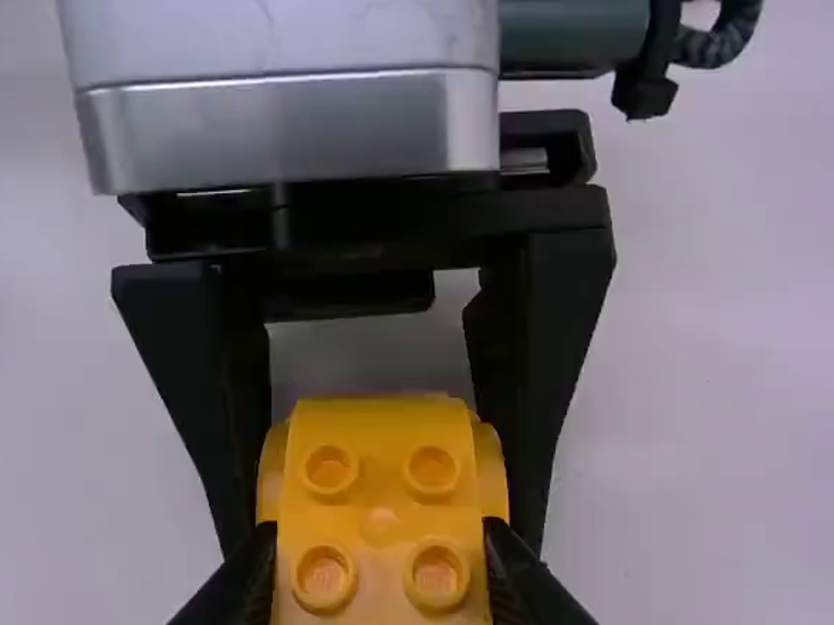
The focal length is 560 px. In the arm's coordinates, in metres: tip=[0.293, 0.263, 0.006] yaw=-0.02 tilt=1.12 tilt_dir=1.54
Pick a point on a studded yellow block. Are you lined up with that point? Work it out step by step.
Studded yellow block: pixel (380, 527)
Where the gripper would land if it went straight down: (385, 551)
Offset right in the picture ≈ 0.000 m
Offset up in the picture ≈ 0.002 m
Picture right, in the arm's axes = (cos(yaw), sin(yaw)) = (cos(-0.02), sin(-0.02)) = (1.000, -0.020)
Picture up, in the arm's axes = (-sin(yaw), cos(yaw)) = (0.020, 1.000)
Move = offset right × picture right + offset up × picture up = 0.000 × (1.000, -0.020) + 0.002 × (0.020, 1.000) = (0.000, 0.002) m
Goal = tip + move = (0.293, 0.263) + (0.000, 0.002) = (0.293, 0.265) m
Distance to move = √(0.000² + 0.002²) = 0.002 m
Lined up (within 0.02 m)? 0.002 < 0.02, so yes
